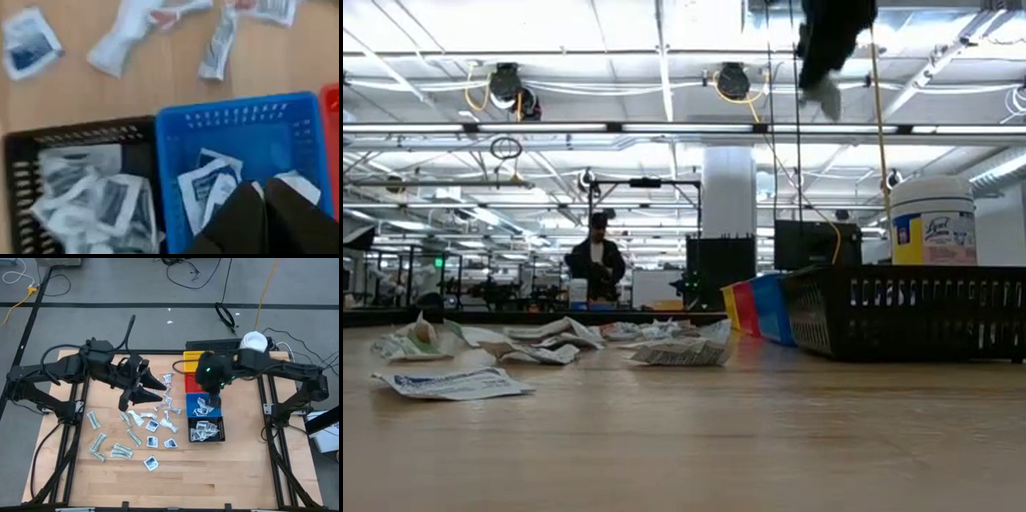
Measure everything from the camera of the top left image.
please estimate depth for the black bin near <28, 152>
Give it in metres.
Approx. 0.328m
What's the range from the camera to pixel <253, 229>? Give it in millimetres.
Approx. 75mm
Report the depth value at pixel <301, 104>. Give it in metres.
Approx. 0.296m
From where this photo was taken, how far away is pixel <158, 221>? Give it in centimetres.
Approx. 32.9cm
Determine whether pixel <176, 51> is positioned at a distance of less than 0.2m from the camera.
No
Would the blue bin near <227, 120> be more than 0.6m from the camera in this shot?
No
